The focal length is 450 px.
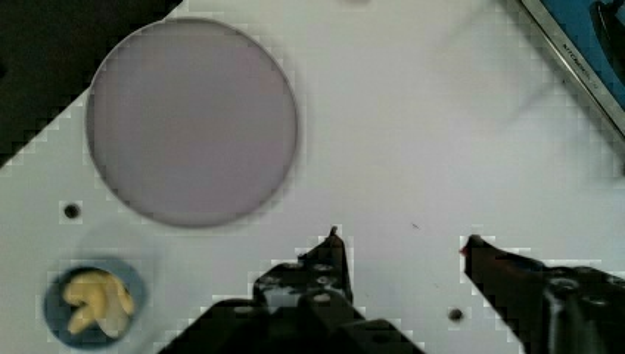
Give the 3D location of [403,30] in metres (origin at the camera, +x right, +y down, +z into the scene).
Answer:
(0.103, -0.175, 0.561)

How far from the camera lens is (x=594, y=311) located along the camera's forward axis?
10.6 cm

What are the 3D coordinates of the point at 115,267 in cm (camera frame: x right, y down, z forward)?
(-24.4, 11.4, 54.7)

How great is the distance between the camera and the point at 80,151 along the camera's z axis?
1.817 ft

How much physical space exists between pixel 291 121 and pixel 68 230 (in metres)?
0.299

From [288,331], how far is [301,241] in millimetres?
445

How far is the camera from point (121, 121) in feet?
1.704

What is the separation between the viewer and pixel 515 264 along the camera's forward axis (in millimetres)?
146

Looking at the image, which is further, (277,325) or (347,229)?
(347,229)

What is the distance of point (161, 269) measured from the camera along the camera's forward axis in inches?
21.58

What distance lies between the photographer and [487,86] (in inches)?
21.96

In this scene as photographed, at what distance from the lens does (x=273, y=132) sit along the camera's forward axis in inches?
21.15

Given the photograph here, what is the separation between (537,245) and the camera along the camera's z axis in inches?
21.46

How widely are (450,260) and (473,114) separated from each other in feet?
0.588

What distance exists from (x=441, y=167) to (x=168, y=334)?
1.257 ft

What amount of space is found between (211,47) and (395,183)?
0.886ft

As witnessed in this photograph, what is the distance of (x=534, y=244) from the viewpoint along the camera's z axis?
54.5 cm

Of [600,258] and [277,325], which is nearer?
[277,325]

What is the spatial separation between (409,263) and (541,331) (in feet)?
1.394

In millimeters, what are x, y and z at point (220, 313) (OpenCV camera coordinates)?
(-22, 32, 103)
